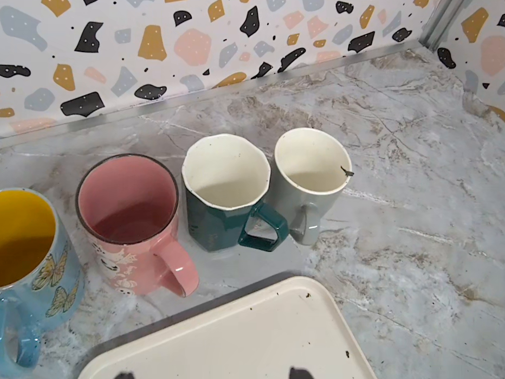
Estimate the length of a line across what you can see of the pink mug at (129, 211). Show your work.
True span: about 13.3 cm
Opposite edges: (116, 155), (149, 292)
Span in the image = sqrt((149 - 116)^2 + (292 - 155)^2) = 141 px
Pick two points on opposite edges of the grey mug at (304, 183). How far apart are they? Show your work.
True span: about 7.0 cm
Opposite edges: (272, 165), (335, 200)
Span in the image = sqrt((335 - 272)^2 + (200 - 165)^2) = 72 px
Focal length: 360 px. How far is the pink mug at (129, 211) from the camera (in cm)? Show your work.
Depth = focal length * true span / span in the image = 360 * 13.3 / 141 = 34.0 cm
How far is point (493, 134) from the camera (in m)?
0.57
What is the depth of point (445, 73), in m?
0.65
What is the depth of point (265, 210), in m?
0.34
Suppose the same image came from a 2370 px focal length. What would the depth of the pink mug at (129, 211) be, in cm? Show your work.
Depth = focal length * true span / span in the image = 2370 * 13.3 / 141 = 223.6 cm
